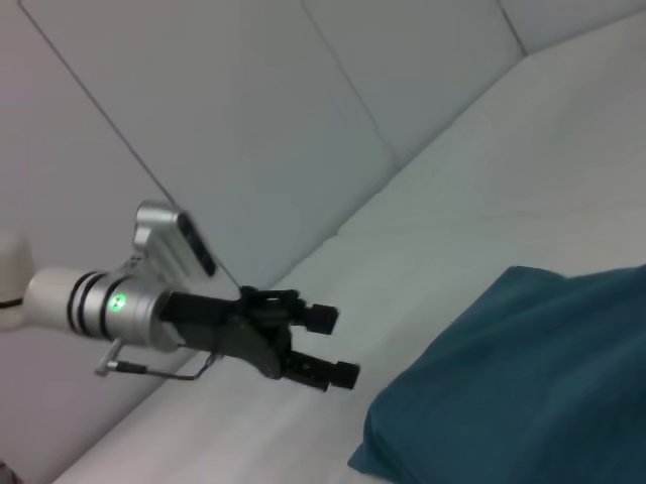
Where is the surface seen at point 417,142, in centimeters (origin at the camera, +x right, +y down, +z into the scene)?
(17.3, -19.9, 119.1)

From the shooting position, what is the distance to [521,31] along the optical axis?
128.3 centimetres

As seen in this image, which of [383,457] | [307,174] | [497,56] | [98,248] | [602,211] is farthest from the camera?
[497,56]

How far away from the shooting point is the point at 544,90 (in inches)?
40.74

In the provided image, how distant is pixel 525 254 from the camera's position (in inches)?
23.41

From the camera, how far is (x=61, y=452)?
0.883 meters

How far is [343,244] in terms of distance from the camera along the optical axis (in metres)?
0.979

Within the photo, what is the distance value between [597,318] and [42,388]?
0.748m

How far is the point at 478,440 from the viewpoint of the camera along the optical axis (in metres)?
0.404

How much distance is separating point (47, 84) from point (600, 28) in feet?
3.180

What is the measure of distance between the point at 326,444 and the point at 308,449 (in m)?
0.021

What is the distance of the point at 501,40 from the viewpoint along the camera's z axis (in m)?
1.288

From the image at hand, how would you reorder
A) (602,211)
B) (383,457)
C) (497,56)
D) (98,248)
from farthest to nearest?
(497,56) > (98,248) > (602,211) > (383,457)

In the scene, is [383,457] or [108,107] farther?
[108,107]

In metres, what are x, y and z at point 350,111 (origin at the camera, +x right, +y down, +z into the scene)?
(0.040, -0.244, 1.117)

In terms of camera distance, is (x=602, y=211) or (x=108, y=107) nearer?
(x=602, y=211)

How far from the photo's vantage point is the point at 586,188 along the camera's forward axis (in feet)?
2.096

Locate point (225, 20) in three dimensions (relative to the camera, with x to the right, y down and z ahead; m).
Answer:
(-0.168, -0.365, 1.001)

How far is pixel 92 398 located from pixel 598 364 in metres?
0.733

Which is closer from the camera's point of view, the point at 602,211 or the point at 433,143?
the point at 602,211

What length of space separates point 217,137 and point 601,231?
632 mm

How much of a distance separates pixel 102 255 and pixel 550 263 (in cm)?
63.6

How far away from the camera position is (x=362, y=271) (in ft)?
2.693
